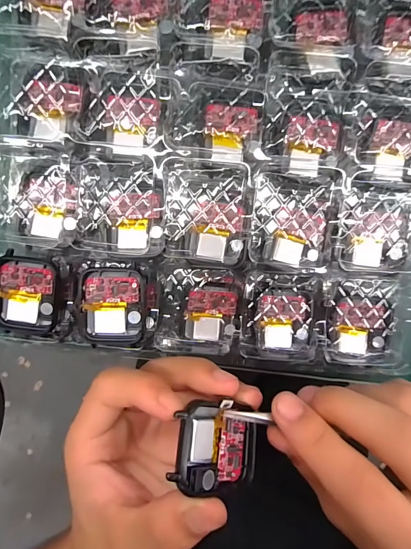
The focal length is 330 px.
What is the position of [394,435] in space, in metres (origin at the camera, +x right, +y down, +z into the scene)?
(0.074, 0.063, 0.130)

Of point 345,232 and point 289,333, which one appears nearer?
point 345,232

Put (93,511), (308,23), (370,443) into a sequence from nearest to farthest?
(370,443)
(93,511)
(308,23)

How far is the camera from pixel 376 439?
13.3cm

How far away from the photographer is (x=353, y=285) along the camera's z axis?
0.195 metres

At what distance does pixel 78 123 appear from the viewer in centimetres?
18.3

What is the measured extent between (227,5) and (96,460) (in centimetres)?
24.9

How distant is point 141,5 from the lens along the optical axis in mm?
182

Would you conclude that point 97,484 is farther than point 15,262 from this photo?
No

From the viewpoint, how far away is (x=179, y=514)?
134 mm

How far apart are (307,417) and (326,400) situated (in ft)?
0.045

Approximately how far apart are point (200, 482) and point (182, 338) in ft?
0.281

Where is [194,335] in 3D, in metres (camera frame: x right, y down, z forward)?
(-0.007, 0.038, 0.209)

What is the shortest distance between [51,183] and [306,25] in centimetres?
16.6

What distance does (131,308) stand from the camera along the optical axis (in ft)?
0.620

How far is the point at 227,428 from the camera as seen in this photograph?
0.506 feet

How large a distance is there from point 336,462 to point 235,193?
0.443ft

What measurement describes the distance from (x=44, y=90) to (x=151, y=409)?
0.171 meters

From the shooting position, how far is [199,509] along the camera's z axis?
13.1 centimetres

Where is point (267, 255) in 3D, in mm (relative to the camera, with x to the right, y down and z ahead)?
(37, -11, 201)

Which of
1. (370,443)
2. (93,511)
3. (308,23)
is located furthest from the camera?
(308,23)

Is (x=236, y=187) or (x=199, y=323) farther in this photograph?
(x=199, y=323)

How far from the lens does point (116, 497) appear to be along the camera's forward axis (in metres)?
0.163
